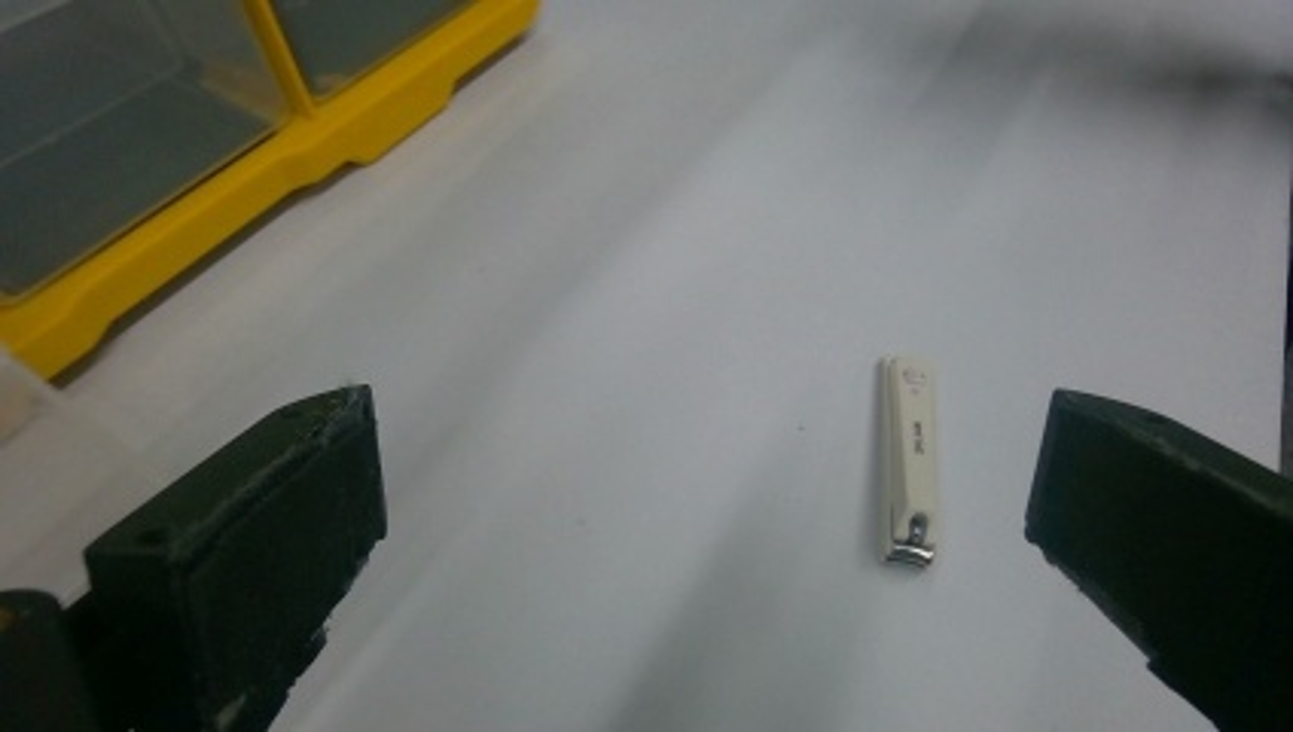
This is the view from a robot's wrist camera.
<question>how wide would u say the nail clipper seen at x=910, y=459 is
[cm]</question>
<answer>1.5 cm wide.</answer>
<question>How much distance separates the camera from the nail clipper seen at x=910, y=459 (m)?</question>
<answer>Approximately 0.189 m.</answer>
